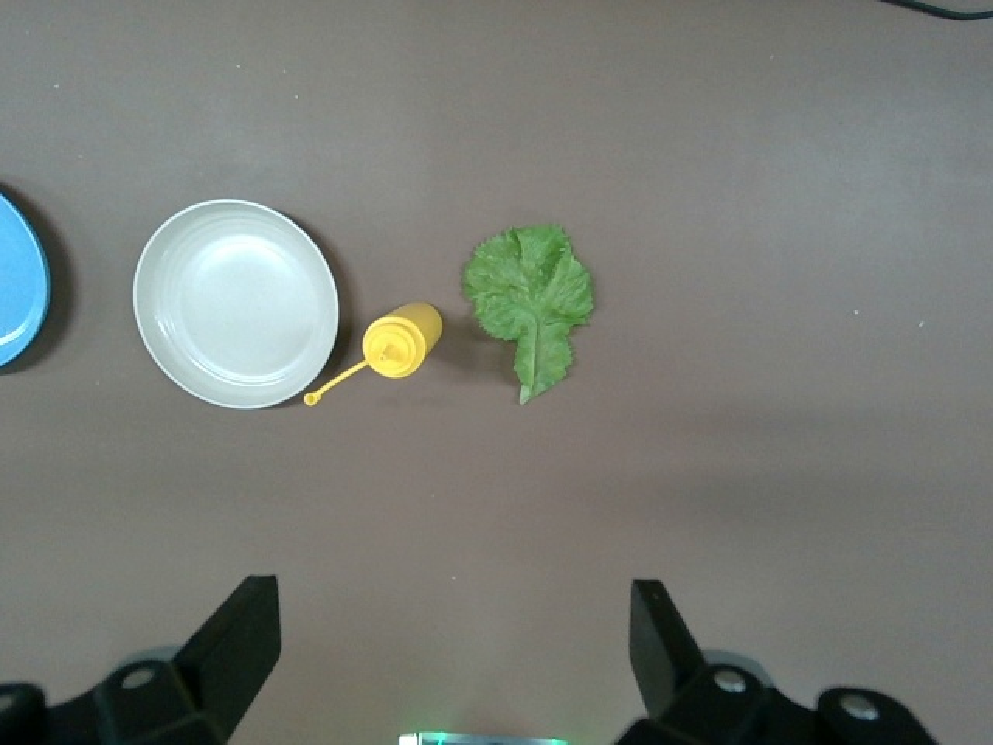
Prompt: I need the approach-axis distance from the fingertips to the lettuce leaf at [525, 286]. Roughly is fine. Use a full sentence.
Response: Along where the gripper points, the separation between its tips and the lettuce leaf at [525, 286] is 41 cm.

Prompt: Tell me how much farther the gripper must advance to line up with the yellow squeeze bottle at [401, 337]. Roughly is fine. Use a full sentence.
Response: Along where the gripper points, the separation between its tips and the yellow squeeze bottle at [401, 337] is 28 cm.

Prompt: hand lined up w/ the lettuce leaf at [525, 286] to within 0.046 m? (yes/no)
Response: no

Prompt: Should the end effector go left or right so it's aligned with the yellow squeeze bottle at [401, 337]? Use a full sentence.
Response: To grasp the yellow squeeze bottle at [401, 337], the jaws have to slide left.

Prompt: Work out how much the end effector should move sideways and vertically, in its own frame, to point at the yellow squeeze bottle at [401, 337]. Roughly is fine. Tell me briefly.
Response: Shift 6 cm left and 5 cm up.

